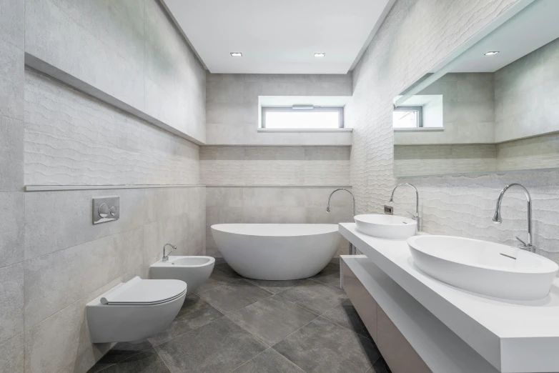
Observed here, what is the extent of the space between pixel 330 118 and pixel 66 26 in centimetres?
339

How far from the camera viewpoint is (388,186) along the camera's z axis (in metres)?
2.34

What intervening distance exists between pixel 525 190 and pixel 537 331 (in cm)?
63

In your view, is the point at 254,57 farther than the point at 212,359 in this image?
Yes

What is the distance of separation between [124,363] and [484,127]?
8.42 feet

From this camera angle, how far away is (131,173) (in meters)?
1.92

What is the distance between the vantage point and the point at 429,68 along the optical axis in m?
1.66

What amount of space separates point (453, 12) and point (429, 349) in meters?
1.85

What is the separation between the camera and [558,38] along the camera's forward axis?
916 millimetres

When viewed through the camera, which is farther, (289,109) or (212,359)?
(289,109)

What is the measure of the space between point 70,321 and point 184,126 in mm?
2039

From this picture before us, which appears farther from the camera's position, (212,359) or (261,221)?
(261,221)

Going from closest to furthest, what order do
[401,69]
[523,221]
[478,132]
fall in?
[523,221] → [478,132] → [401,69]

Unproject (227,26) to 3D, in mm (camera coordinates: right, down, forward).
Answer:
(-531, -1643, 2402)

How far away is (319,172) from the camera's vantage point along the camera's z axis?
3.63 m

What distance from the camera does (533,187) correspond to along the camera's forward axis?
104cm

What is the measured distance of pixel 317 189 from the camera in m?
3.58

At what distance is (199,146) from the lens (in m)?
3.59

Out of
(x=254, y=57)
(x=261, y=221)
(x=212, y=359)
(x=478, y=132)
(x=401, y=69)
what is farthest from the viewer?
(x=261, y=221)

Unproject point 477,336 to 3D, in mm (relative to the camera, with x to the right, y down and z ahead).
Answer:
(541, 410, 643)

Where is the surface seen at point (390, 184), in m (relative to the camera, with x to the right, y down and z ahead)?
(1.09, -0.02, 2.29)

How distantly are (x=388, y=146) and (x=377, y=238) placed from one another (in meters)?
1.12

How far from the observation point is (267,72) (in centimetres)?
338
